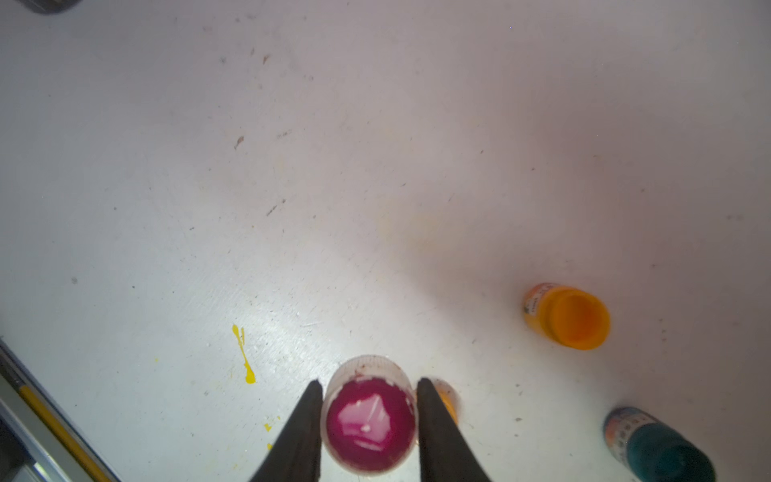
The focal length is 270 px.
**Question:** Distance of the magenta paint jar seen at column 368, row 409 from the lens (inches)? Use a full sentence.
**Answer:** Along the camera's viewing axis, the magenta paint jar seen at column 368, row 409 is 3.2 inches out.

